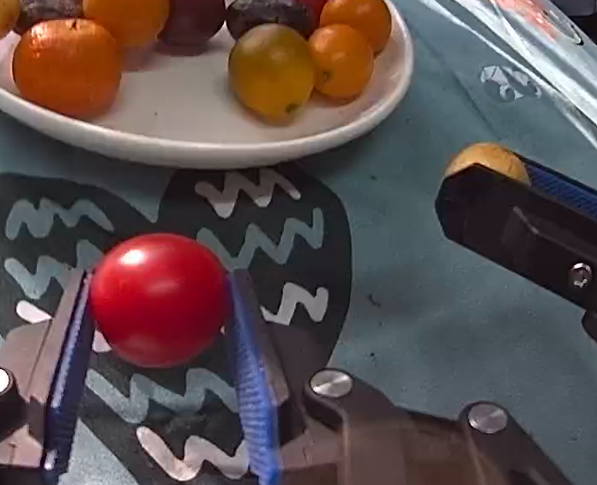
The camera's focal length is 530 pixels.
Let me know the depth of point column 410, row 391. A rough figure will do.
189 mm.

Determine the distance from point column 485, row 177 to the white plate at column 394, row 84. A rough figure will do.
137 mm.

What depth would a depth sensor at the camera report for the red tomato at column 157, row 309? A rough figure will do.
105 mm.

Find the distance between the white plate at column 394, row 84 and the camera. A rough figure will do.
239 mm.

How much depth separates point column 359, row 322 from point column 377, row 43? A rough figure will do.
66 mm.

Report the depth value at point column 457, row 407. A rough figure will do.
191 mm.

